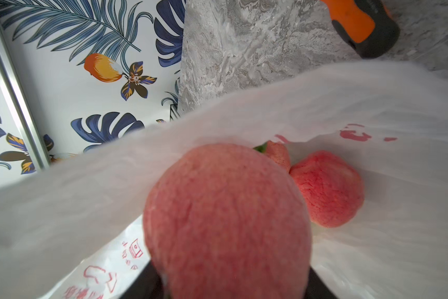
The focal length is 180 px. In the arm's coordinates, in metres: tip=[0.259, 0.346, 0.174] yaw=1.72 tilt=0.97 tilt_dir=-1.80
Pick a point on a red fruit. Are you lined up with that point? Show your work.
Red fruit: at (327, 187)
Spot straight below the gripper: (328, 186)
Gap right in the picture ~ -0.001 m
Gap up in the picture ~ -0.002 m
Picture right, in the arm's axes = (cos(yaw), sin(yaw)) = (cos(1.72), sin(1.72)) = (-0.149, 0.989)
Picture up, in the arm's axes = (-sin(yaw), cos(yaw)) = (-0.989, -0.149)
Move = gap right * picture right + gap up * picture up = -0.001 * (-0.149, 0.989) + (-0.002) * (-0.989, -0.149) = (0.002, -0.001) m
Target = tip + move = (0.259, 0.346) + (0.002, -0.001) = (0.261, 0.345) m
Distance to move = sqrt(0.002**2 + (-0.001)**2) = 0.002 m
Lined up (within 0.02 m)? 0.002 < 0.02, so yes
